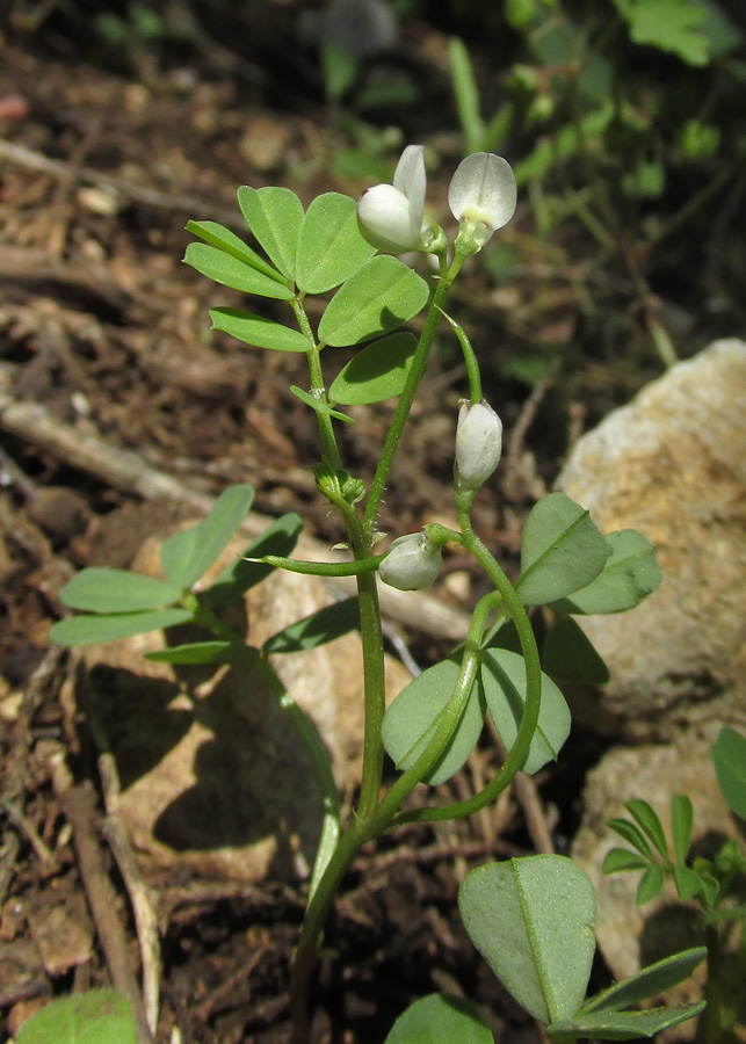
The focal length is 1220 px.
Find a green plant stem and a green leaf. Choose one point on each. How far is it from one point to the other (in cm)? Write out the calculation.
Green plant stem: pixel (531, 684), depth ≈ 9.6 cm
Green leaf: pixel (534, 929), depth ≈ 9.6 cm
Offset in the image plane ≈ 1.9 cm
Depth offset = 9.6 − 9.6 = 0.0 cm
Total distance = √(offset in the image plane² + depth offset²) = √(1.9² + 0.0²) = 1.9 cm
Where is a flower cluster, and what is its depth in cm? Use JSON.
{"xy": [464, 200], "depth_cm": 10.1}
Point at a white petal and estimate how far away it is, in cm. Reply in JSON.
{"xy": [412, 181], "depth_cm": 9.4}
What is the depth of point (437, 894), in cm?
13.5
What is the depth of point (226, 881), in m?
0.130
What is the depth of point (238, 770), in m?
0.135
